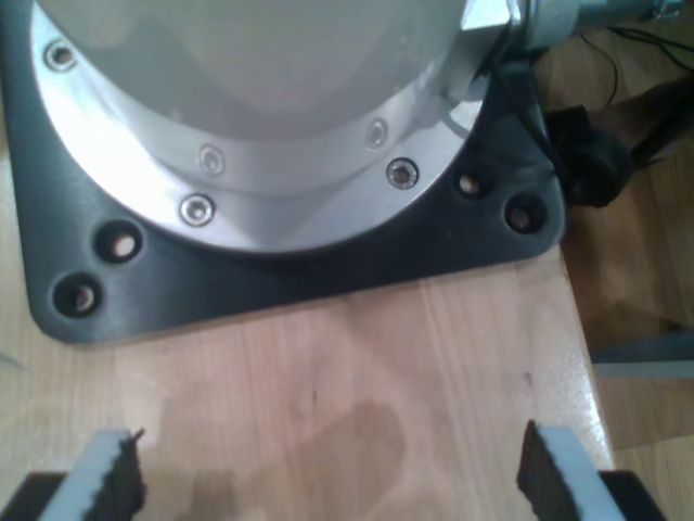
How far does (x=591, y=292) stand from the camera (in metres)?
0.986

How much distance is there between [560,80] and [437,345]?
92.4 cm

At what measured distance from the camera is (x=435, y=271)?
182 mm

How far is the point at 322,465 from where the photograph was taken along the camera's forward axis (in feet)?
0.577

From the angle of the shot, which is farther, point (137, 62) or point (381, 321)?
point (381, 321)

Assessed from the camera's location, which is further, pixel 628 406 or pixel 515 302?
pixel 628 406

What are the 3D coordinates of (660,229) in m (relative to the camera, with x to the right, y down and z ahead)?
(0.476, -0.055, 1.017)

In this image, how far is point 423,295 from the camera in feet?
0.607

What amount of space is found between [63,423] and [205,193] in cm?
7.0

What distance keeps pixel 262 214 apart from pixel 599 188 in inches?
3.85

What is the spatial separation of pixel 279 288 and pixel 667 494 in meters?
0.938

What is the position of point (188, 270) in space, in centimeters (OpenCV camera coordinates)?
(-4.3, 0.1, 17.7)

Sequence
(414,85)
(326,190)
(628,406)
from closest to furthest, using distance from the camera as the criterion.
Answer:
(414,85) → (326,190) → (628,406)

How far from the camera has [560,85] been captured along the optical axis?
1.005 m

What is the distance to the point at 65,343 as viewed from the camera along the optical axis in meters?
0.170

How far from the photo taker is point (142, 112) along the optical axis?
13.9cm

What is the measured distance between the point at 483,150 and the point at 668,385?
896 mm

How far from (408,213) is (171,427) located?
0.279ft

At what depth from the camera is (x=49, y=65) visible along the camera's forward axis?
6.70 inches

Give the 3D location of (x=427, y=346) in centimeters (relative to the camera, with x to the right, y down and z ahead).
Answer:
(2.2, 2.2, 18.3)

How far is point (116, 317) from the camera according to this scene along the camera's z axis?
0.567 ft

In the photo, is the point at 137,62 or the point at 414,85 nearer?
the point at 137,62

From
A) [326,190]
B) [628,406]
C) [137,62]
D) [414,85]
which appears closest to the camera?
[137,62]
